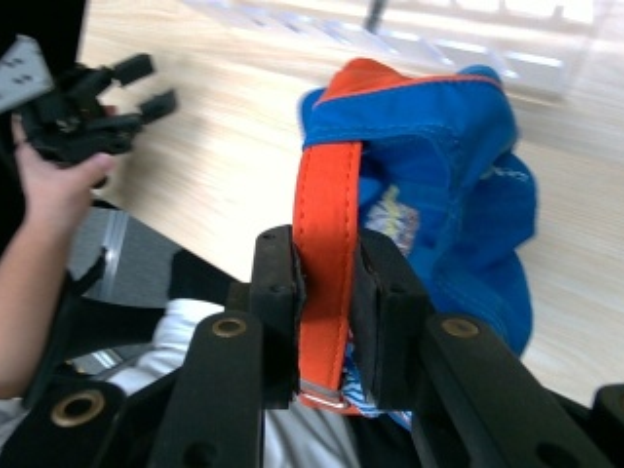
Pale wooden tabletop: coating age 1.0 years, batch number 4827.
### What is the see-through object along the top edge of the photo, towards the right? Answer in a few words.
A clear plastic rack or tray

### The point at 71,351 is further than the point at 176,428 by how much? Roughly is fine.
Estimated 504 mm.

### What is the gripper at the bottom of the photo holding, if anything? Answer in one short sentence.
It is holding the orange strap of a blue fabric item.

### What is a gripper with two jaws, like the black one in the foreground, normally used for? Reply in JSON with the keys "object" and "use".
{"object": "gripper", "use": "grasping and picking things up"}

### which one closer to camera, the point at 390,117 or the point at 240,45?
The point at 390,117, I think.

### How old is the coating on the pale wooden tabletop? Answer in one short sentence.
The coating on the tabletop is 1.0 years old.

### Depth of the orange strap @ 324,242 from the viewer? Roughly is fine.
Roughly 106 mm from the viewpoint.

